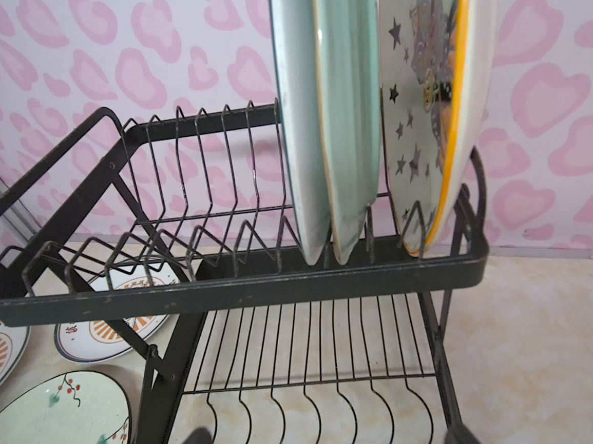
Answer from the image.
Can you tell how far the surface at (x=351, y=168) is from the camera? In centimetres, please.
It's roughly 13.4 cm from the lens.
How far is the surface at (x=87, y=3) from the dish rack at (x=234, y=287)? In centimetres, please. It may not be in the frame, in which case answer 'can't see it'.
Somewhere around 45.0 cm.
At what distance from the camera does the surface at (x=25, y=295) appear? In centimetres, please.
The depth is 21.6 cm.
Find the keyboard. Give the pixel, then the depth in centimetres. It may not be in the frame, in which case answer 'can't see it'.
can't see it
